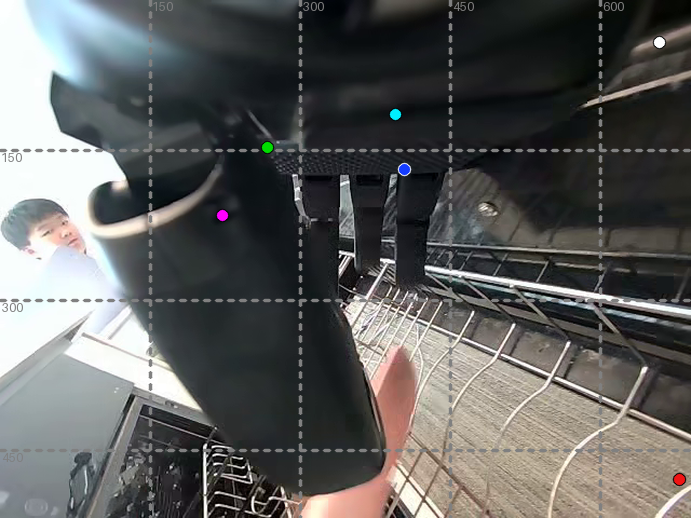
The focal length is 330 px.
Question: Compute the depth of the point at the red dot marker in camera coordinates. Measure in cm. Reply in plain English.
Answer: From the viewpoint of this photo, the point at the red dot marker is 14.1 cm away.

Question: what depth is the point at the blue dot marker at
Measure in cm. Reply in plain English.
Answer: The depth of the point at the blue dot marker is 8.9 cm.

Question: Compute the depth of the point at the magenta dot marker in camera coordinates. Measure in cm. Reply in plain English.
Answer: The distance between the camera and the point at the magenta dot marker comes out to 4.4 cm.

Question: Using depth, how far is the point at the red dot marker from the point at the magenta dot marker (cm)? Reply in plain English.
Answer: In the real scene, the point at the red dot marker and the point at the magenta dot marker are separated by 22.1 cm, point to point.

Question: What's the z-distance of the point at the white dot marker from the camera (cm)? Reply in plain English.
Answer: The camera is separated from the point at the white dot marker by 12.6 cm.

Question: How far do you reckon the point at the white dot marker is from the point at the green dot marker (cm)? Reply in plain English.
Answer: From the point at the white dot marker to the point at the green dot marker it is 16.7 cm.

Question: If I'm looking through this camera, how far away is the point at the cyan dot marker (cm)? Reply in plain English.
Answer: The point at the cyan dot marker lies at roughly 5.3 cm from the camera.

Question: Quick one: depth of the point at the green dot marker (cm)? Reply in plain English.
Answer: The photo places the point at the green dot marker at a depth of 7.1 cm.

